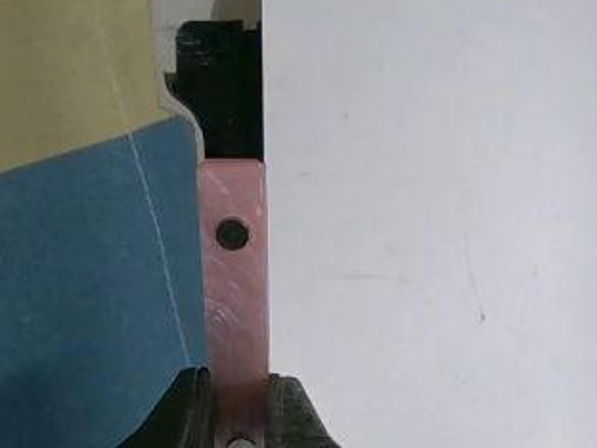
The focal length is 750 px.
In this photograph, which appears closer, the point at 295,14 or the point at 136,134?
the point at 136,134

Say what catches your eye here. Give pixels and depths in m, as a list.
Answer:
- dinner table (483, 219): 0.295 m

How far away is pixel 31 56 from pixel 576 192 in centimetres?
24.8

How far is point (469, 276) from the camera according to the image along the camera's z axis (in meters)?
0.295

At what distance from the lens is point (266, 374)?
0.430ft

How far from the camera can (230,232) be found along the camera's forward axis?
126mm

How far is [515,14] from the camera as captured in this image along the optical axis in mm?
288

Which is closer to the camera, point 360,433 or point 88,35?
point 88,35

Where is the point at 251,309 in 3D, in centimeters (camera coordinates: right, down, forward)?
(-0.8, 1.5, 13.0)

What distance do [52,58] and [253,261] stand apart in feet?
0.263

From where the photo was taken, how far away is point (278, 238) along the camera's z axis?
0.228m

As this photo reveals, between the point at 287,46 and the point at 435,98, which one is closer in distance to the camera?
the point at 287,46

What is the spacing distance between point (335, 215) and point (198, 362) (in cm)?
6.6

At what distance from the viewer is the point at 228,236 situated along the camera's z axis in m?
0.126

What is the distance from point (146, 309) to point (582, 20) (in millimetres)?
224

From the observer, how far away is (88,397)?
190 millimetres

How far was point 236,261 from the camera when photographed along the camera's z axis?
0.128 metres

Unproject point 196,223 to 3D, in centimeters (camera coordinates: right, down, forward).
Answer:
(-2.8, 0.0, 20.5)
